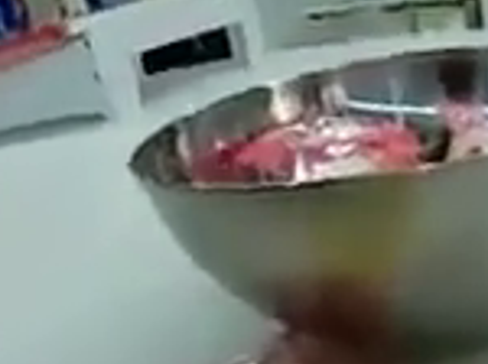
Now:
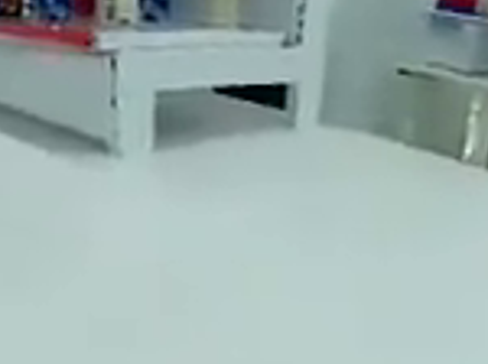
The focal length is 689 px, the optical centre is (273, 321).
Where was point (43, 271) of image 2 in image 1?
[107, 175]
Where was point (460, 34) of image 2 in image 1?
out of view
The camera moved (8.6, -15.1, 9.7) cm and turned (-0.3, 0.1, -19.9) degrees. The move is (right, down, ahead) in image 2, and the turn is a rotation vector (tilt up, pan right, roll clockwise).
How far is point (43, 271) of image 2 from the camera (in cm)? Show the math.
Match in image 1: (107, 175)
Lens distortion: too large to triangulate
Depth ≈ 54.9 cm
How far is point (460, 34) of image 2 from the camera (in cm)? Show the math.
Match in image 1: out of view, so can't triangulate
Depth ≈ 249.5 cm
